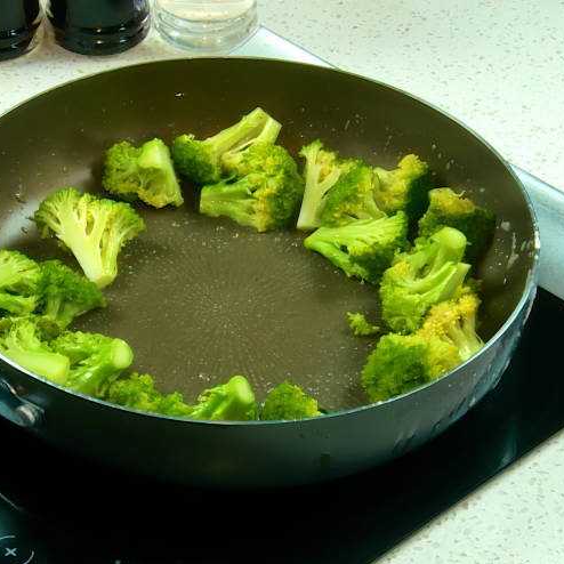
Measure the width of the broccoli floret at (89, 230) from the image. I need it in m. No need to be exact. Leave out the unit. 0.05
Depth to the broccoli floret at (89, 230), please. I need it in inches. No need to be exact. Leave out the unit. 25
